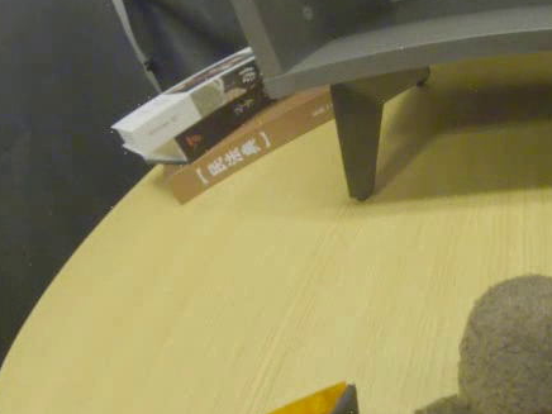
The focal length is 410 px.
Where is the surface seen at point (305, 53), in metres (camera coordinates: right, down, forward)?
(0.013, -0.131, 0.291)

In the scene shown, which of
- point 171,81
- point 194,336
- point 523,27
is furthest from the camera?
point 171,81

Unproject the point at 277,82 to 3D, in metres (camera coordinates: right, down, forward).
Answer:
(-0.004, -0.096, 0.272)

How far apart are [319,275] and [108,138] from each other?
752mm

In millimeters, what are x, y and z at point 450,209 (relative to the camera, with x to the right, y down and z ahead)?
(128, 2, 283)

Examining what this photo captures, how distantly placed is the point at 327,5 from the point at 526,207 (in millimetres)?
260

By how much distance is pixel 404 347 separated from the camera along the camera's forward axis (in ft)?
0.658

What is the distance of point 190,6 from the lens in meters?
0.755

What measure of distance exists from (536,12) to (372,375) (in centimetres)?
28.6

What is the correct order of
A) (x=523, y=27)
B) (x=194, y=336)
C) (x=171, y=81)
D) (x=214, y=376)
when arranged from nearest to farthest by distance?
(x=523, y=27) < (x=214, y=376) < (x=194, y=336) < (x=171, y=81)

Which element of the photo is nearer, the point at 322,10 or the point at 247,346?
the point at 247,346

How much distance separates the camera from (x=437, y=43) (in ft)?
0.677

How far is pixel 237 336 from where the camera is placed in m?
0.268

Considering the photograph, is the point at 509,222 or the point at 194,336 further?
the point at 194,336

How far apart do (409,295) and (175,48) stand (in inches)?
32.76

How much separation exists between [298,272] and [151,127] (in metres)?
0.285

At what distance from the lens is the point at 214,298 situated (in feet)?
1.045

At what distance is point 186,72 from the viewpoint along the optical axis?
2.841 feet

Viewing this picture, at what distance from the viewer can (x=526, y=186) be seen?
26.4cm

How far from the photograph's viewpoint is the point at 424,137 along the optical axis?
387 mm

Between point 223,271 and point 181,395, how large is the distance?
0.133 meters

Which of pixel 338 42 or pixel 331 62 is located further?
pixel 338 42

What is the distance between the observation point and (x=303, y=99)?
1.739 feet
